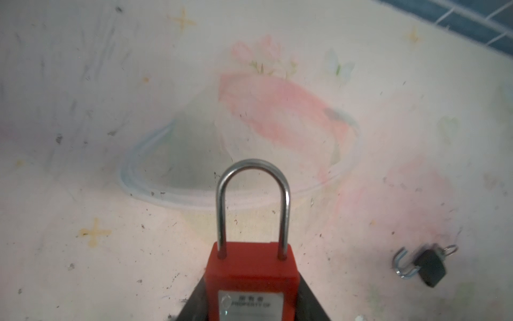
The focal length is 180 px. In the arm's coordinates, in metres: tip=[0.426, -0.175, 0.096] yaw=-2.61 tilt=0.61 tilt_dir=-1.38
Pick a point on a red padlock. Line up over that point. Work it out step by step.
Red padlock: pixel (252, 278)
Where the gripper would land: (247, 280)
Gap right in the image ≈ -0.003 m
Gap up in the image ≈ 0.010 m
Image right, in the arm's axes = (cos(yaw), sin(yaw)) = (cos(-2.61), sin(-2.61)) = (-0.862, -0.507)
Image up, in the arm's axes = (-sin(yaw), cos(yaw)) = (0.507, -0.862)
Move = gap right × image right + gap up × image up = -0.003 × (-0.862, -0.507) + 0.010 × (0.507, -0.862) = (0.008, -0.007) m
New position = tip + move = (0.426, -0.175) + (0.008, -0.007) = (0.434, -0.182) m
Distance to move = √(0.008² + (-0.007)²) = 0.011 m
Lined up before the move (within 0.02 m)? 0.011 < 0.02, so yes
